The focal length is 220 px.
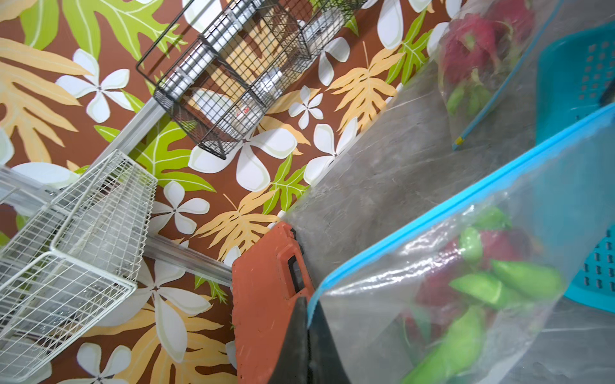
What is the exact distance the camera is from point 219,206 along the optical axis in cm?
57.1

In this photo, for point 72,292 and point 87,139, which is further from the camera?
point 87,139

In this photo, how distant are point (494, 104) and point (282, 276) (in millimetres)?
542

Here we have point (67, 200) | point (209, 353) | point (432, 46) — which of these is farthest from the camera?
point (432, 46)

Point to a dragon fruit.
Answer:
(499, 246)

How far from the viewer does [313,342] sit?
69 millimetres

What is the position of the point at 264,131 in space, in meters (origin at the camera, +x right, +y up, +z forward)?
(-0.103, 0.136, 0.533)

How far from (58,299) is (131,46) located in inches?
14.34

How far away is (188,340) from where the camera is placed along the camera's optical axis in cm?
43.6

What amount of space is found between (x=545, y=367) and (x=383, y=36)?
2.113 ft

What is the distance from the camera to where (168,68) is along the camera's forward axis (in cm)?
39.6

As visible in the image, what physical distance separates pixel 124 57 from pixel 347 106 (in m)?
0.487

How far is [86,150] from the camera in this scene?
15.71 inches

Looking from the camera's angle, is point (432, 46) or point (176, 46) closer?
point (176, 46)

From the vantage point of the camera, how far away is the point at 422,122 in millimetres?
514

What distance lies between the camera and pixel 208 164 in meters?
0.508

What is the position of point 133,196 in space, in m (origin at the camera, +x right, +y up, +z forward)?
(-0.272, -0.009, 0.338)

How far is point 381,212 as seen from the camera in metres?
0.457
